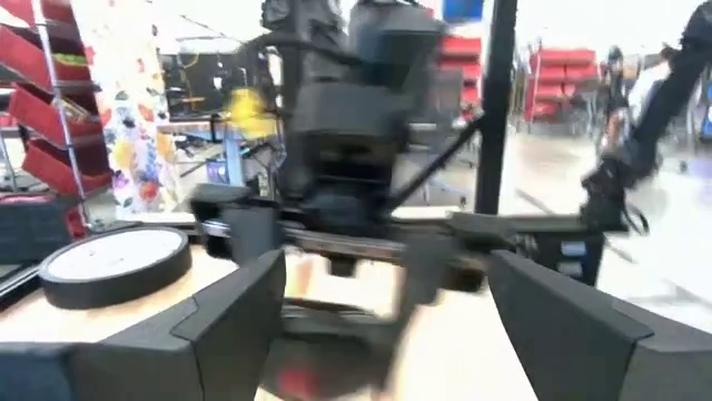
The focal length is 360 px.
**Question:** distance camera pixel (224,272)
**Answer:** 57.6 cm.

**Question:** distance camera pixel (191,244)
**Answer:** 68.3 cm.

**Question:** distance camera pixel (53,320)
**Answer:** 46.1 cm.

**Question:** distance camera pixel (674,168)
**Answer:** 389.2 cm.

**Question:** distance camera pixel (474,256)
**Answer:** 20.1 cm.

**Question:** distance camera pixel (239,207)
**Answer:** 20.2 cm.

